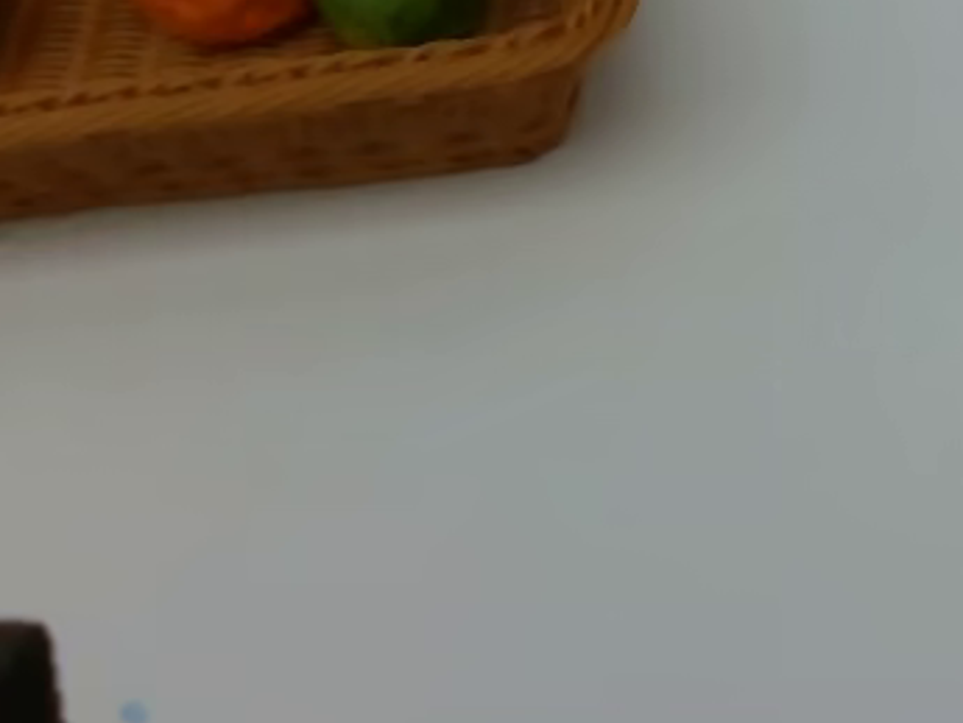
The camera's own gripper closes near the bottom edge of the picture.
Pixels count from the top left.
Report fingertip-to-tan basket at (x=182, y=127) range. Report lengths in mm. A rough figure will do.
The fingertips are 412mm from the tan basket at (x=182, y=127).
